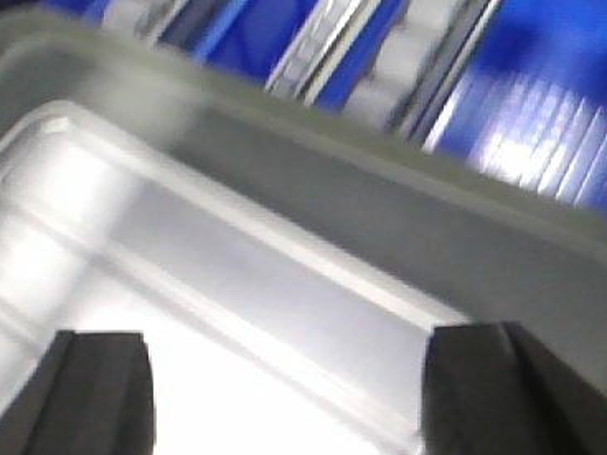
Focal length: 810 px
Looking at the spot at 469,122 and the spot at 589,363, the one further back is the spot at 469,122.
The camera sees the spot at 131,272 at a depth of 36 centimeters.
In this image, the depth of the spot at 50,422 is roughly 9 centimeters.
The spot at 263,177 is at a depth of 37 centimeters.
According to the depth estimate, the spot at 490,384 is 10 centimeters from the camera.
